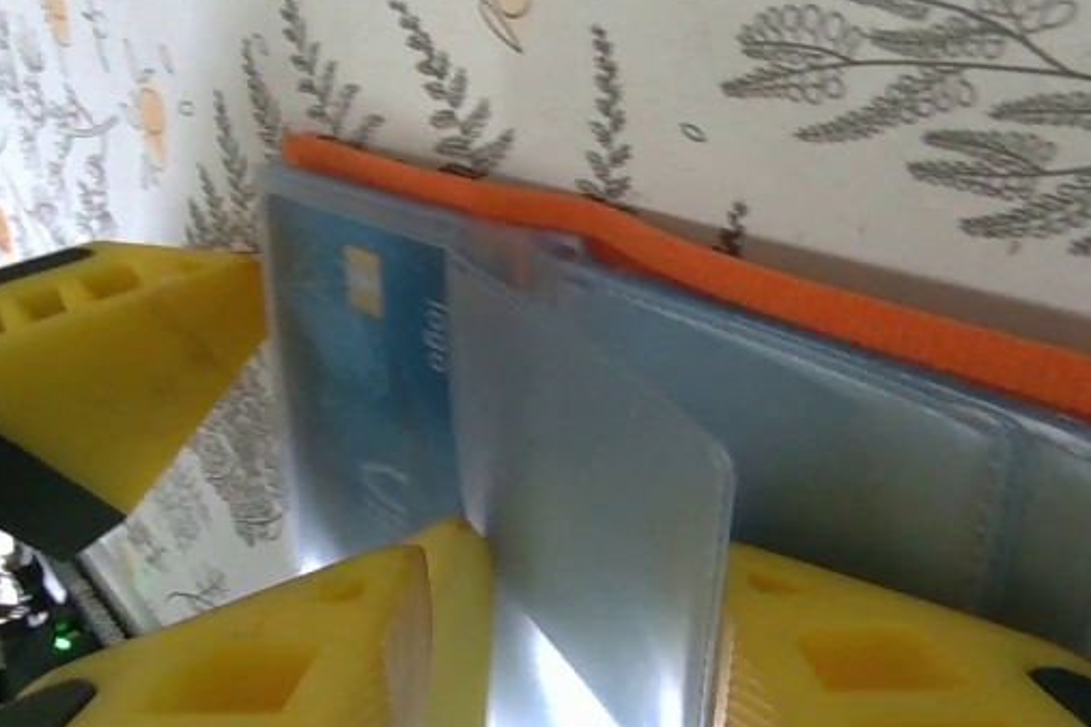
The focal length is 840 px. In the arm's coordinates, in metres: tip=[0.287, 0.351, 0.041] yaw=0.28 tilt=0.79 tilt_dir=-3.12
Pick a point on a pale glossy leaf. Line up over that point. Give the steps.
Pale glossy leaf: pixel (594, 500)
Spot straight below the gripper: (632, 532)
Offset right in the picture: about -0.007 m
Offset up in the picture: about 0.002 m
Picture right, in the arm's axes = (cos(yaw), sin(yaw)) = (cos(0.28), sin(0.28)) = (0.961, 0.276)
Picture up, in the arm's axes = (-sin(yaw), cos(yaw)) = (-0.276, 0.961)
Move = offset right * picture right + offset up * picture up = -0.007 * (0.961, 0.276) + 0.002 * (-0.276, 0.961) = (-0.007, 0.000) m
Goal = tip + move = (0.287, 0.351) + (-0.007, 0.000) = (0.280, 0.351) m
Length of the move = sqrt((-0.007)^2 + 0.000^2) = 0.007 m
Lined up to begin with (within 0.02 m)? 0.007 < 0.02, so yes
